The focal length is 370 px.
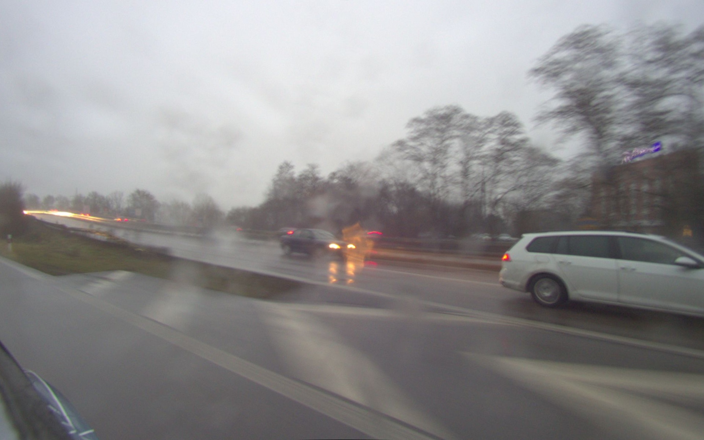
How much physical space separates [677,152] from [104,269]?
3736 cm

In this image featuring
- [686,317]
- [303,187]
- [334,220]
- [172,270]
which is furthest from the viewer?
[303,187]

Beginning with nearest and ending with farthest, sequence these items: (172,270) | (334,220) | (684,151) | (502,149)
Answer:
1. (172,270)
2. (684,151)
3. (502,149)
4. (334,220)

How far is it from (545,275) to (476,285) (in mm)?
1427

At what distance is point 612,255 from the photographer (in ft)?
20.1

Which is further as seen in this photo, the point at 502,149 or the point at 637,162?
the point at 502,149

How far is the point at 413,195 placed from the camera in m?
47.4

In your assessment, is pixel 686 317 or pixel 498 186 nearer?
pixel 686 317

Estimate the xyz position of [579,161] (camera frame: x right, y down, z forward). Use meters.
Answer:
(19.95, -4.73, 31.28)

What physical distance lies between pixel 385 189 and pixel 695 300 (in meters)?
54.4

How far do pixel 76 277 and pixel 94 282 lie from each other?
1.92 meters

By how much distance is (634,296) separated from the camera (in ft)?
19.1

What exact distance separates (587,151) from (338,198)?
29.9m

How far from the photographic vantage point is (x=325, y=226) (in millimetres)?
51906

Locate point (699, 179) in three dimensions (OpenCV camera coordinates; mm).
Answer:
(25317, -2744, 26241)

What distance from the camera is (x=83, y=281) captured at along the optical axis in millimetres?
11272

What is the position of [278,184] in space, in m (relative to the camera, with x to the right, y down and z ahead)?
(-13.08, -6.37, 70.83)

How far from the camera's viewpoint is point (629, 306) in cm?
586

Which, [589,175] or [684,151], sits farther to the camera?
[589,175]

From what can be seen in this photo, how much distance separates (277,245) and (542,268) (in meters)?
14.3

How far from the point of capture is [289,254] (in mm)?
18727

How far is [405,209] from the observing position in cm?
5056

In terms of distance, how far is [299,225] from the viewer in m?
72.5
